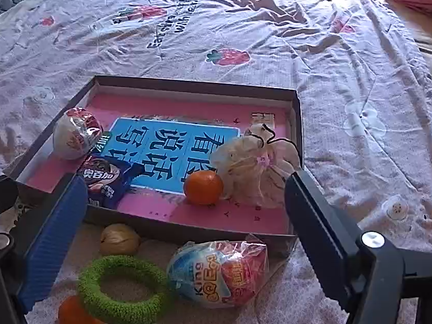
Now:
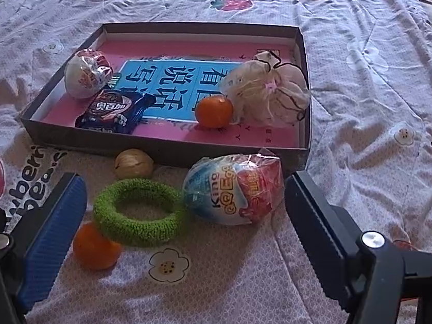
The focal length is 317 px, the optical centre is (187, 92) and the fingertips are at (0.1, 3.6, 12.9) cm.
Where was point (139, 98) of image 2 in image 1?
[127, 168]
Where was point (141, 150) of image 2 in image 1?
[127, 225]
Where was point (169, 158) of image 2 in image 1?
[155, 233]
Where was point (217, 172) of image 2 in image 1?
[201, 262]
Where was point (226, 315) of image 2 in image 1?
out of view
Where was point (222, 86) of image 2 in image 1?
[213, 158]
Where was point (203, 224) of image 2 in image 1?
[187, 304]
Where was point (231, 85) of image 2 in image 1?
[222, 159]
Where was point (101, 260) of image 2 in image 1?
out of view
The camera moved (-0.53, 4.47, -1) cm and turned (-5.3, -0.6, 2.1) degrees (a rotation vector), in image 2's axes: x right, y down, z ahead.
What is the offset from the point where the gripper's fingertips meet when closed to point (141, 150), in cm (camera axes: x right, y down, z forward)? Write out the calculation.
Match in image 1: (127, 225)
Lens distortion: too large to triangulate
Depth: about 28.8 cm
Right of the camera: about -4.3 cm
Down from the camera: about 5.4 cm
From the fingertips = (right, down, depth) - fingertips = (-4.3, 5.4, 28.8) - (0.1, 3.6, 12.9) = (-4.4, 1.8, 15.9) cm
Between the fingers? no
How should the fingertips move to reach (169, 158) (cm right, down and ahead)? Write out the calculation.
Match in image 1: (155, 233)
Lens distortion: too large to triangulate
Depth: about 29.0 cm
Right of the camera: about -1.7 cm
Down from the camera: about 6.2 cm
From the fingertips = (right, down, depth) - fingertips = (-1.7, 6.2, 29.0) - (0.1, 3.6, 12.9) = (-1.8, 2.6, 16.1) cm
Between the fingers? no
